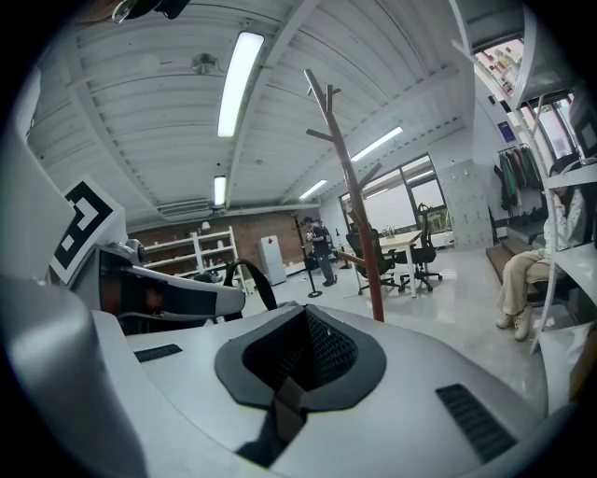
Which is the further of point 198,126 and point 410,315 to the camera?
point 198,126

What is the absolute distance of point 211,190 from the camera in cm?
307.4

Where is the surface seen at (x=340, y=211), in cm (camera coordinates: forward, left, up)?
(519.5, -136.9, 98.6)

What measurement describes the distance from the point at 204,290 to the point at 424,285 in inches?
96.28

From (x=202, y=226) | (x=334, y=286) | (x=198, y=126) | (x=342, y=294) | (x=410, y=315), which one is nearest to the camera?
(x=410, y=315)

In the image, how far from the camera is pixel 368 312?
1.558 meters

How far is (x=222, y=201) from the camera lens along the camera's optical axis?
3.004 m

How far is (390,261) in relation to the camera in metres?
1.736

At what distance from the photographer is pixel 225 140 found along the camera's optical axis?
1792mm

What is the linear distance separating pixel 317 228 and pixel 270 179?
1.866 metres

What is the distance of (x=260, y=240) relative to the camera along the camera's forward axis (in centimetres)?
410.3

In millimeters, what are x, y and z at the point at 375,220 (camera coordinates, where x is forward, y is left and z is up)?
(4348, -2329, 550)

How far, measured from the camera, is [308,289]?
308.1 cm

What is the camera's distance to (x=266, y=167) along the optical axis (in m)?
2.929

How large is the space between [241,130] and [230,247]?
9.802ft

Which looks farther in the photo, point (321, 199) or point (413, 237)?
point (321, 199)

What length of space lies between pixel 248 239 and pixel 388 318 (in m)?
4.187

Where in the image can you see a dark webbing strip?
[287, 399]
